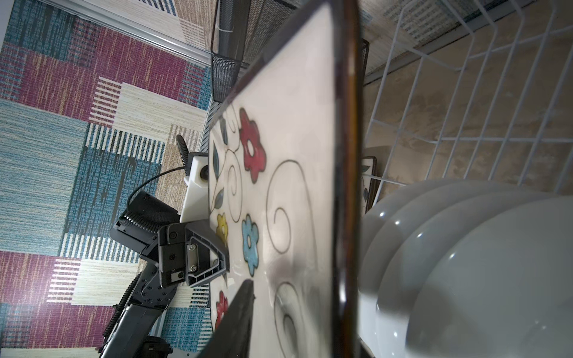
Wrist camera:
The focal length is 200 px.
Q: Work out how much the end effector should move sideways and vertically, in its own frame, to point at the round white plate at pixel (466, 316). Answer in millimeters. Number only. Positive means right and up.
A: [107, -32]
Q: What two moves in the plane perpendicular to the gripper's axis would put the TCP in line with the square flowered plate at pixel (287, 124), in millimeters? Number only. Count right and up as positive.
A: [3, 71]
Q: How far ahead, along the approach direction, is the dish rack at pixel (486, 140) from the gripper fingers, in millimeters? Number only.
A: 196
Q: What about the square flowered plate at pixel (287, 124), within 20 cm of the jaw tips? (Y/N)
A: Y
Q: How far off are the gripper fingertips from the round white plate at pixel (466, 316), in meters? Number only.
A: 0.112
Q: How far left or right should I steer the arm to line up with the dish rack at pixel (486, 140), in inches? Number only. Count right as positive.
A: 10.8
